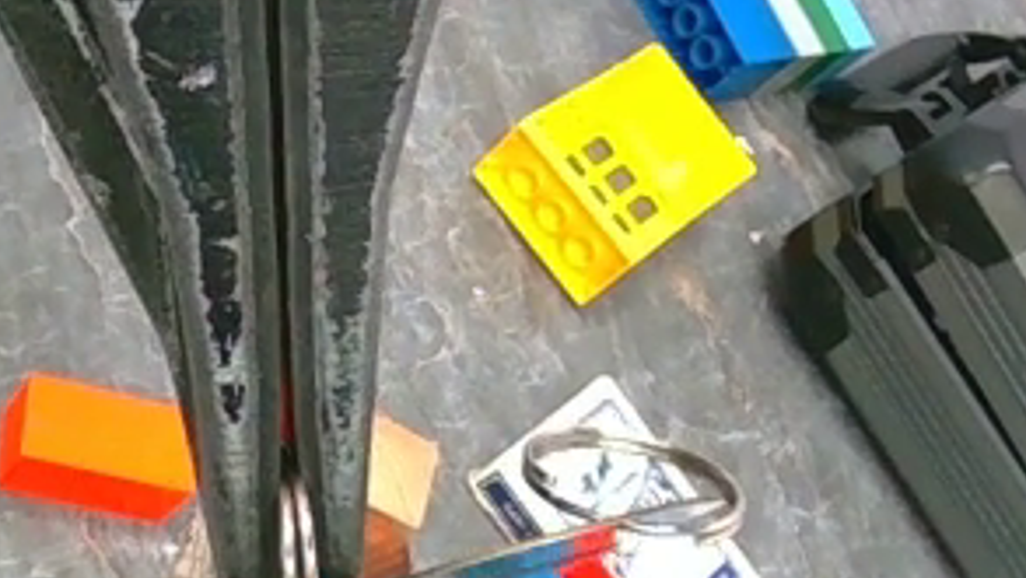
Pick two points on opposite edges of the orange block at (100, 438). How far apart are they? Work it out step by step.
True size ≈ 3.3 cm
Edge pixels: (87, 505), (111, 389)
Apparent size = √((111 − 87)² + (505 − 389)²) = 118 px
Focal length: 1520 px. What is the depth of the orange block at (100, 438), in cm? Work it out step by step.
Depth = focal length × true size ÷ apparent size = 1520 × 3.3 ÷ 118 = 42.5 cm
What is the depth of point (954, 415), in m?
0.564
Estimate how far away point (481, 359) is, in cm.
52.1
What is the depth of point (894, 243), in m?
0.554
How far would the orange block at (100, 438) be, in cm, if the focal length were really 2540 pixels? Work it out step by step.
Depth = focal length × true size ÷ apparent size = 2540 × 3.3 ÷ 118 = 71.0 cm
